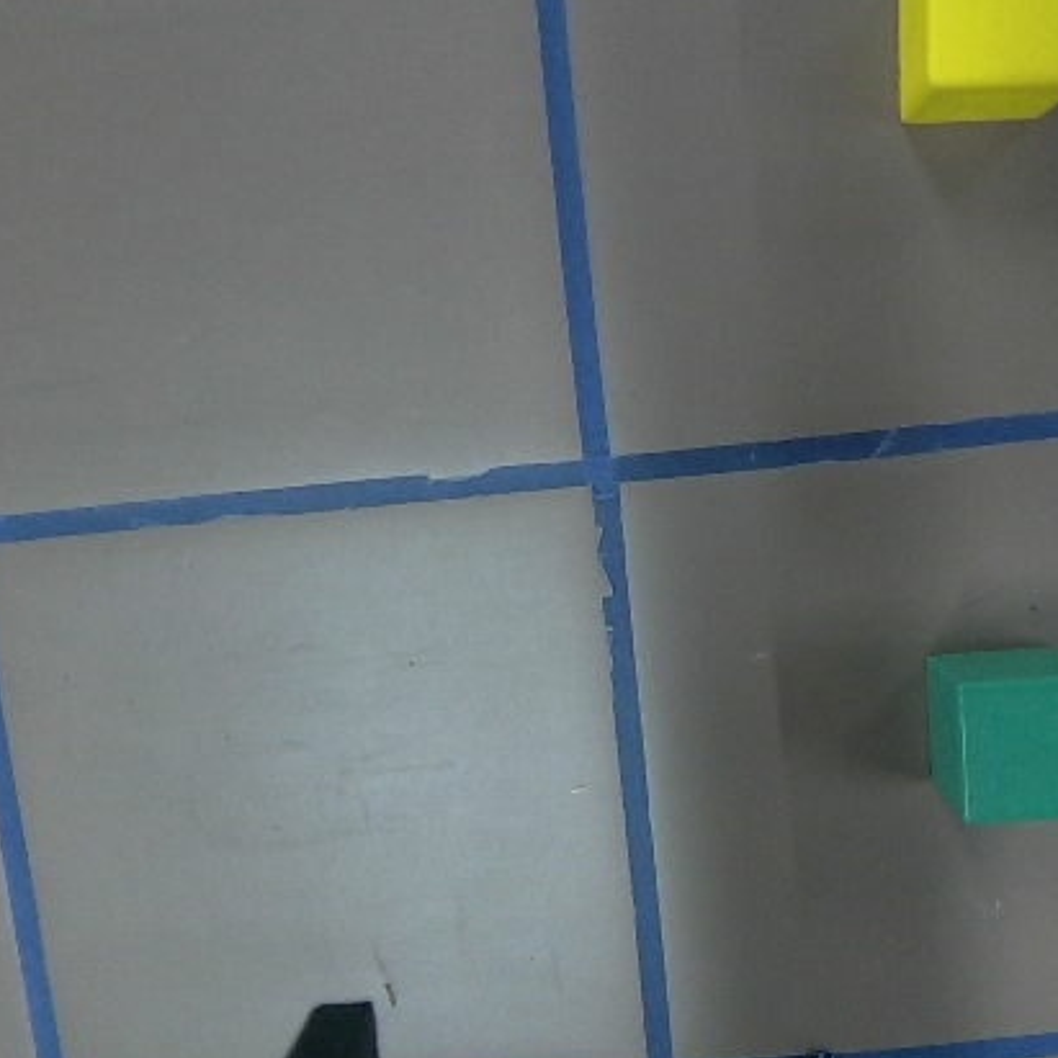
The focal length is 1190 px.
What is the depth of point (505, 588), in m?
0.441
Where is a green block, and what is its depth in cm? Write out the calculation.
Location: (1020, 716)
Edges: (1013, 649), (1023, 819)
Size in the image = √((1023 - 1013)² + (819 - 649)²) = 170 px
Physical size ≈ 6.0 cm
Distance = focal length · physical size / size in the image = 1190 · 6.0 / 170 = 42.0 cm
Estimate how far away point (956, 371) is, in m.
0.428
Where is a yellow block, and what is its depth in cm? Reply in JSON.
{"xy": [997, 42], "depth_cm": 36.5}
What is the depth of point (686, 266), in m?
0.424
